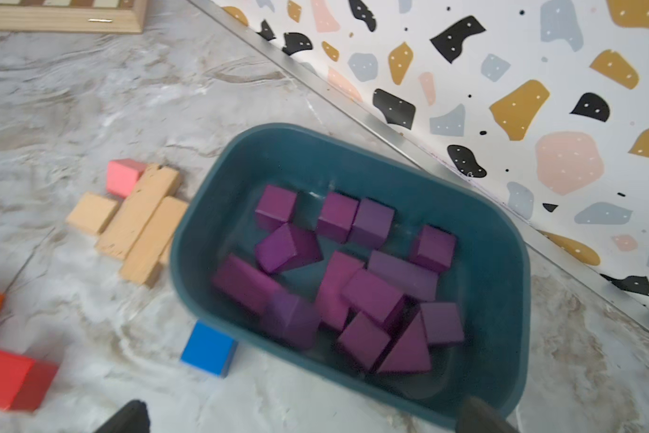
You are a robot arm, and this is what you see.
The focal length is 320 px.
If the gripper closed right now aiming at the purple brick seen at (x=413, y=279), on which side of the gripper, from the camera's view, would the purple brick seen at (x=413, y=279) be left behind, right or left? right
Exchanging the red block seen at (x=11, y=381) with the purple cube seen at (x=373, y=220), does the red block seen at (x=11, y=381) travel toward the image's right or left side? right
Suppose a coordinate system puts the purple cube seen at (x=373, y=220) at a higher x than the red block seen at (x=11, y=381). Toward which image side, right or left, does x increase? right
